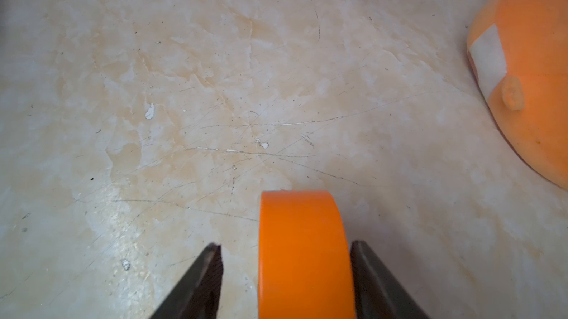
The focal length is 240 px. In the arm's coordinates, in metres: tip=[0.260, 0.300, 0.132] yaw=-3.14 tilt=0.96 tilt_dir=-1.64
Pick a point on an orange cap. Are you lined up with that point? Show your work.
Orange cap: pixel (306, 294)
Going straight down, the gripper lands at: (284, 263)
Offset right in the image ≈ 0.006 m
Offset up in the image ≈ -0.008 m
Image right, in the arm's axes = (cos(yaw), sin(yaw)) = (cos(-3.14), sin(-3.14)) = (-1.000, -0.002)
Image up, in the arm's axes = (-sin(yaw), cos(yaw)) = (0.002, -1.000)
Move = offset right × image right + offset up × image up = 0.006 × (-1.000, -0.002) + (-0.008) × (0.002, -1.000) = (-0.006, 0.008) m
New position = tip + move = (0.260, 0.300) + (-0.006, 0.008) = (0.254, 0.308) m
Length of the move = √((-0.006)² + 0.008²) = 0.010 m
Lined up (within 0.02 m)? 0.010 < 0.02, so yes
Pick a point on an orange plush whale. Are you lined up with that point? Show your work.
Orange plush whale: pixel (533, 40)
Going straight down, the gripper lands at: (284, 263)
Offset right in the image ≈ 0.240 m
Offset up in the image ≈ 0.177 m
Image right, in the arm's axes = (cos(yaw), sin(yaw)) = (cos(-3.14), sin(-3.14)) = (-1.000, -0.002)
Image up, in the arm's axes = (-sin(yaw), cos(yaw)) = (0.002, -1.000)
Move = offset right × image right + offset up × image up = 0.240 × (-1.000, -0.002) + 0.177 × (0.002, -1.000) = (-0.240, -0.177) m
New position = tip + move = (0.260, 0.300) + (-0.240, -0.177) = (0.020, 0.123) m
Length of the move = √((-0.240)² + (-0.177)²) = 0.298 m
Lined up (within 0.02 m)? 0.298 ≥ 0.02, so no
